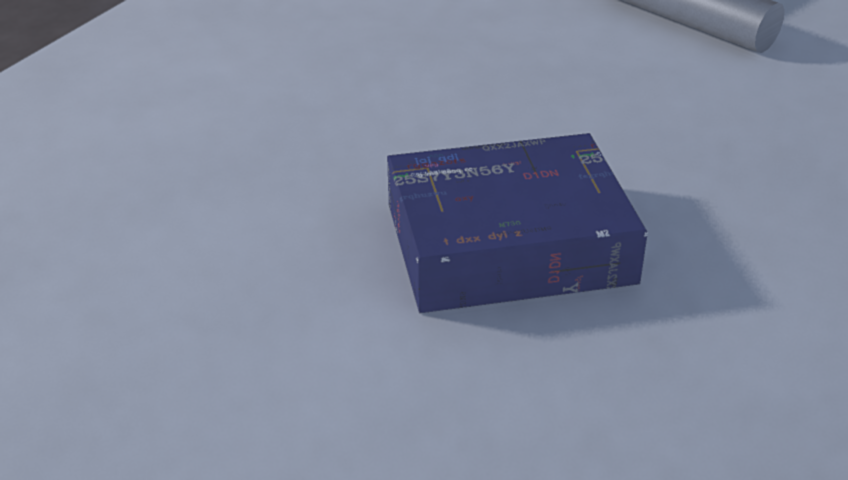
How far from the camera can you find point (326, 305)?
16.20 inches

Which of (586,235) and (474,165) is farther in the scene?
(474,165)

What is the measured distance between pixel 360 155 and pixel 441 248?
11.2cm

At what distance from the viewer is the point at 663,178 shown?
0.48m

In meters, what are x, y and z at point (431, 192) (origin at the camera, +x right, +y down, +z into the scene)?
(0.003, -0.018, 0.423)

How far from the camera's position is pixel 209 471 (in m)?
0.35

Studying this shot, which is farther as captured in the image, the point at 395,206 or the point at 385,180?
the point at 385,180

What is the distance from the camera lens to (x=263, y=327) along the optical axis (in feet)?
1.32

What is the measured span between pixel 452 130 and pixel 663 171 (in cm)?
9.9

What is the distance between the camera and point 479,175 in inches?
17.01

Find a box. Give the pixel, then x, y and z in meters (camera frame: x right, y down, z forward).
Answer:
(512, 222), at (0.033, -0.007, 0.407)

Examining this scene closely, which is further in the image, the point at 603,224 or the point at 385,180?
the point at 385,180

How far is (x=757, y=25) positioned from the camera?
1.806 ft

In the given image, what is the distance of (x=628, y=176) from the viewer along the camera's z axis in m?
0.48

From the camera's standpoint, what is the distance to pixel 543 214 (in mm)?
411

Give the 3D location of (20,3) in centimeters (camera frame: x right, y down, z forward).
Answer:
(-81.1, -47.5, 219.2)

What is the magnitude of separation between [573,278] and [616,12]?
0.807 feet

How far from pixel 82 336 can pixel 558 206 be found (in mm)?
183
